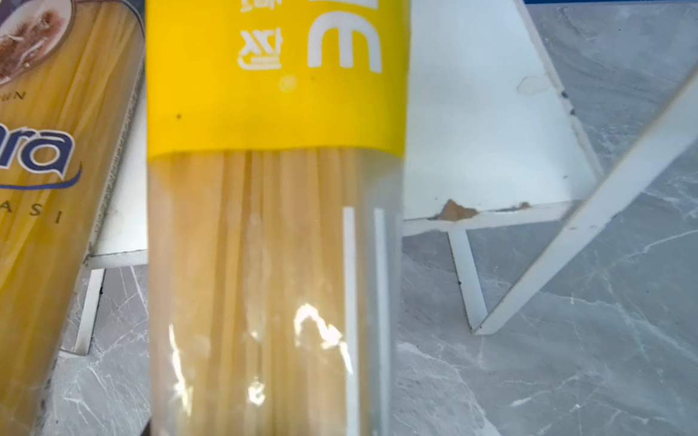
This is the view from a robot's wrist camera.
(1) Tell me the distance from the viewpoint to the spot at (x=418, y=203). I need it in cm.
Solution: 13.4 cm
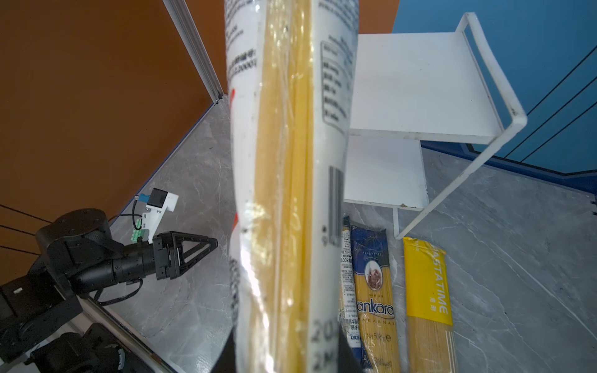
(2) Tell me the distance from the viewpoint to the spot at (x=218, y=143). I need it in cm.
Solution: 72.1 cm
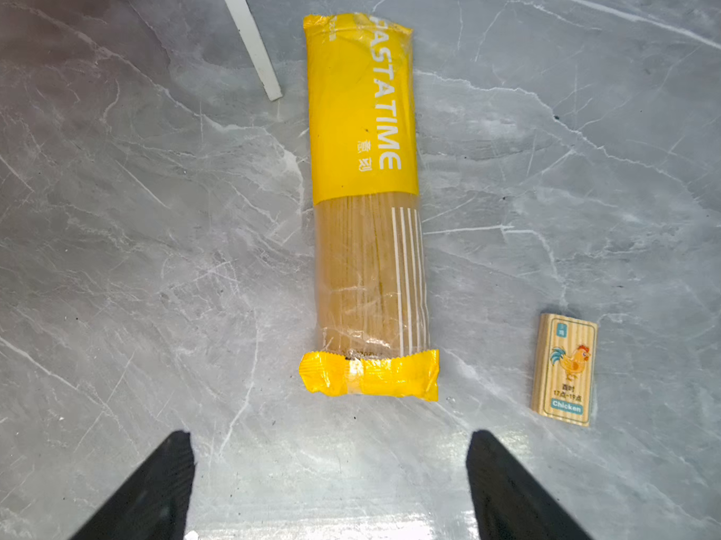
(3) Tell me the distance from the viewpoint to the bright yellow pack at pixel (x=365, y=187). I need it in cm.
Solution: 24.1 cm
